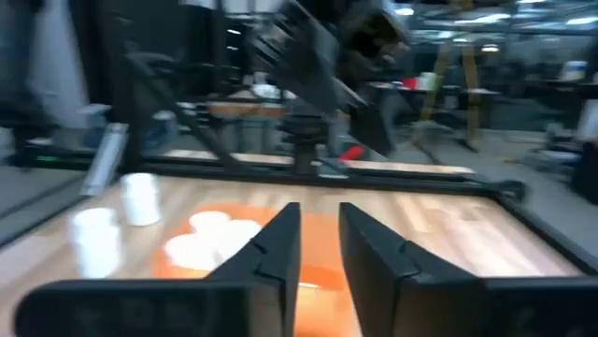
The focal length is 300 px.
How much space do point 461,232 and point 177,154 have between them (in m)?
0.615

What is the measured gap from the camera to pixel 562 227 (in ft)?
6.960

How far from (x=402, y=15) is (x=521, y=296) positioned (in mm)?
297

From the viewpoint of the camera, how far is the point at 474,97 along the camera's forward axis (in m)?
4.118

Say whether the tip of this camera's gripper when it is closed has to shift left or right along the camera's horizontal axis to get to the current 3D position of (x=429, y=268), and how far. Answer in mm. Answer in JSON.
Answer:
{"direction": "right", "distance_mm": 17}

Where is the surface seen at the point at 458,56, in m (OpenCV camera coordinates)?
(2.184, -1.474, 4.056)

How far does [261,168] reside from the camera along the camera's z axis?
639 mm

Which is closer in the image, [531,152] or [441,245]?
[441,245]

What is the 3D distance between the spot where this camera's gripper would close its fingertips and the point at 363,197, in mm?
477

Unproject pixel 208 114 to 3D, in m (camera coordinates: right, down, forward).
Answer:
(-0.492, -0.293, 1.719)

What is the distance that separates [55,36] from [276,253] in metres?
4.557

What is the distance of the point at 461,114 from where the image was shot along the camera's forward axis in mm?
4166

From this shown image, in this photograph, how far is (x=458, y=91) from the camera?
4.071 metres

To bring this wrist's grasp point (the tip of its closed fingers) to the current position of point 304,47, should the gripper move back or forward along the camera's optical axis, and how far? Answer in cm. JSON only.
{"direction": "forward", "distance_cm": 14.0}

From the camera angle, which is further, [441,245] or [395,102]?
[441,245]

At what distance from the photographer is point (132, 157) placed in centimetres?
62.2

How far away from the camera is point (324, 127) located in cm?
57.7

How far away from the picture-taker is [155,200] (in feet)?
1.480

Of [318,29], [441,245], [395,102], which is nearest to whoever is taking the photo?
[318,29]

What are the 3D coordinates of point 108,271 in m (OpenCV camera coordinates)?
(-0.210, 0.118, 0.338)

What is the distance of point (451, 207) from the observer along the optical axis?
0.542m

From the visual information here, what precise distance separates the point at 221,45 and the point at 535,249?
2.316m

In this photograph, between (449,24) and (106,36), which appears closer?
(106,36)

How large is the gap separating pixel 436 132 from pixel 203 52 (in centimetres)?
333.1

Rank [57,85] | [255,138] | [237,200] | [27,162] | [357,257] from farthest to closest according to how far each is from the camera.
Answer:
[57,85] → [255,138] → [27,162] → [237,200] → [357,257]

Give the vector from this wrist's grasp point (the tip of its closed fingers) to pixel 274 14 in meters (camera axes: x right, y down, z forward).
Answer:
(-0.028, -0.140, 0.134)

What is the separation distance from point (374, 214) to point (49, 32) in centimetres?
440.5
